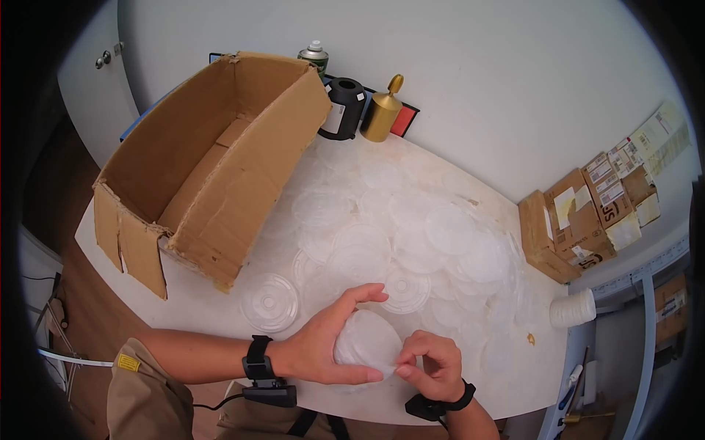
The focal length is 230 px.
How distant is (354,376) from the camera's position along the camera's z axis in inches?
7.76

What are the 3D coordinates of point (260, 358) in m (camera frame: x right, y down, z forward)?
(-0.118, 0.146, 0.211)

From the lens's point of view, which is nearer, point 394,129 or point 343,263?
point 343,263

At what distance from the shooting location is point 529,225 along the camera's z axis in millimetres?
503

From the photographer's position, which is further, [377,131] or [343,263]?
[377,131]

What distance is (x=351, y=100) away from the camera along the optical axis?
0.379 metres

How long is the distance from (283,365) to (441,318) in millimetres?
255

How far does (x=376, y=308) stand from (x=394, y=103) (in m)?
0.400

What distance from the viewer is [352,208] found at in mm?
339

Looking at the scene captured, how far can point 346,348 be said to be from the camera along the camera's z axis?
219 millimetres

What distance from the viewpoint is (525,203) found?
0.542 meters

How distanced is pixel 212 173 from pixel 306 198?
17.4 cm

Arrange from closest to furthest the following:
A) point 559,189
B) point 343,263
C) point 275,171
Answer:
point 275,171
point 343,263
point 559,189

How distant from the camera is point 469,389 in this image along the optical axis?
241mm

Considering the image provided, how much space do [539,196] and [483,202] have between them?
195 mm

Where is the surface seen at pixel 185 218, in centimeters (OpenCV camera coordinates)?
(-14.9, -1.1, 14.6)

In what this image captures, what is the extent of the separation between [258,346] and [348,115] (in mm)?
421

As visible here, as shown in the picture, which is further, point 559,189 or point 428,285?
point 559,189

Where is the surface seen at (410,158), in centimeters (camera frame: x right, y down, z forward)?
(11.0, -17.3, 50.6)

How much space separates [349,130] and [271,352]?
0.433 m

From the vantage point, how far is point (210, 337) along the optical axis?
8.46 inches

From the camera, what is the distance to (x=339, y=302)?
25.0cm

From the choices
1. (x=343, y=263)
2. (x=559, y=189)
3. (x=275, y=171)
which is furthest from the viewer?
(x=559, y=189)
